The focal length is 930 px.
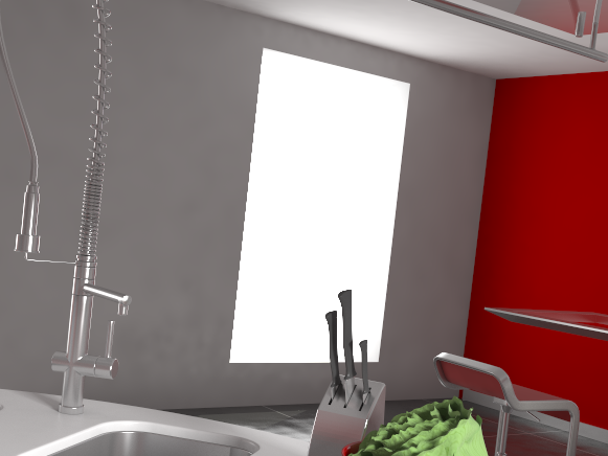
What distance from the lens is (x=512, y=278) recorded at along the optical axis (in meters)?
7.12

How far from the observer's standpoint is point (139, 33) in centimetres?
569

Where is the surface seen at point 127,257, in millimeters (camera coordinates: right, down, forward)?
(-1078, 185, 5737)

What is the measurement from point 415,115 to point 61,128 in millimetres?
2730

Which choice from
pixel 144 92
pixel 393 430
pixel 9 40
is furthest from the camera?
pixel 144 92

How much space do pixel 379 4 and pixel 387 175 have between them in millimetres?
1845

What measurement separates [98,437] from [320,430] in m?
0.52

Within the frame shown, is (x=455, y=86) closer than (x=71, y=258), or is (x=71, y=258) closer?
(x=71, y=258)

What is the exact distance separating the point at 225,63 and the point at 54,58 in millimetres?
1111

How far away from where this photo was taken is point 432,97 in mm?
7075

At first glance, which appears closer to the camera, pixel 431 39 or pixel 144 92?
pixel 144 92

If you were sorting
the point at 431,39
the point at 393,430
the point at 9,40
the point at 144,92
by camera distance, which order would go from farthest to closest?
the point at 431,39, the point at 144,92, the point at 9,40, the point at 393,430

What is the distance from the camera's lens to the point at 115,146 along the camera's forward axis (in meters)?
5.65

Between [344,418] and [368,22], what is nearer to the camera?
[344,418]

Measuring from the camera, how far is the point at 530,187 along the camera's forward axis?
7.06 m

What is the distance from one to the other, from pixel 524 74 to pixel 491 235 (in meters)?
1.28

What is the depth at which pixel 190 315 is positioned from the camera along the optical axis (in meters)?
6.02

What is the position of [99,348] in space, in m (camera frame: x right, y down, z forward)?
(-1.24, 0.73, 5.68)

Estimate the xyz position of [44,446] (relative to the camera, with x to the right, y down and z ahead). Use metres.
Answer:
(-0.44, 0.37, 1.59)

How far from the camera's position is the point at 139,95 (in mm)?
5712

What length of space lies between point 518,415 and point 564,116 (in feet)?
7.47

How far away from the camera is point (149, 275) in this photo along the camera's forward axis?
5828mm

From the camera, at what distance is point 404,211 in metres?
6.99
